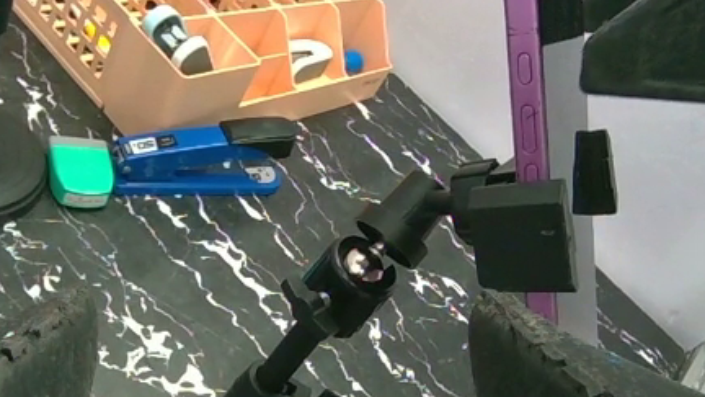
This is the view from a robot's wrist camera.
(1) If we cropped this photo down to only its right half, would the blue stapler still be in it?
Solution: no
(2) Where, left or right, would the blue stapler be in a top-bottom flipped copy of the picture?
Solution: left
